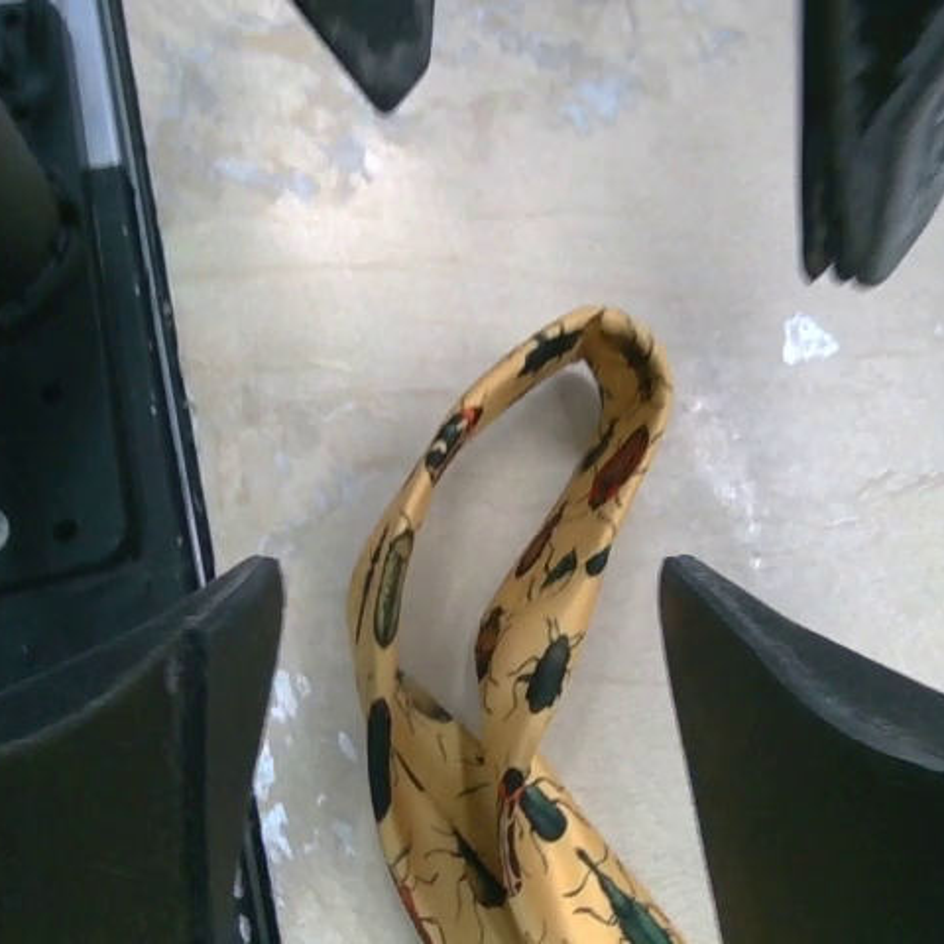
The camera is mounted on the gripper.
> Give the horizontal offset in the image from the fingertips to the fabric at [512, 876]. A rough figure will do.
That's 9 millimeters to the right.
